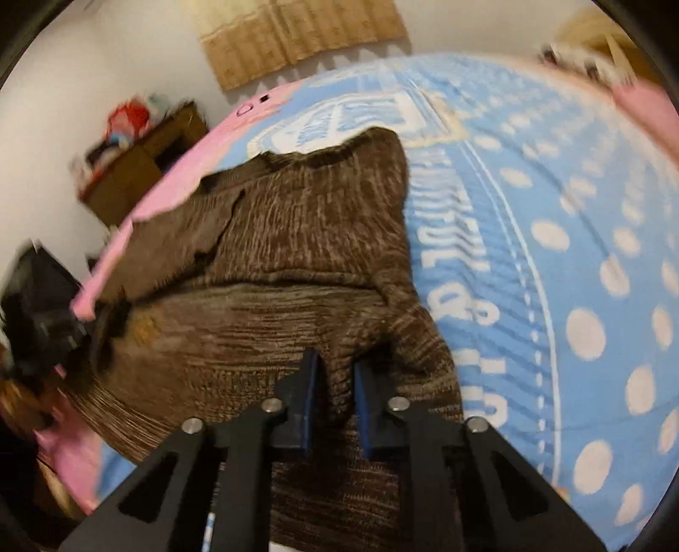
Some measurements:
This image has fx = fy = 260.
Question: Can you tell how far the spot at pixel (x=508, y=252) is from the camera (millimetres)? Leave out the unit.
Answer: 129

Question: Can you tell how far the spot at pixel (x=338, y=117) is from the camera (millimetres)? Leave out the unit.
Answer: 345

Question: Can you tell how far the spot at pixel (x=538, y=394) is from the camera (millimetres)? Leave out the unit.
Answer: 84

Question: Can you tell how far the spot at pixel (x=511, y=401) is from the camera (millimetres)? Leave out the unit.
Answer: 88

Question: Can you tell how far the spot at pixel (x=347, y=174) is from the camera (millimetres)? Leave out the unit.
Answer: 211

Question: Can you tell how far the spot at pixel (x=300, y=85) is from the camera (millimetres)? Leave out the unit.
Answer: 766

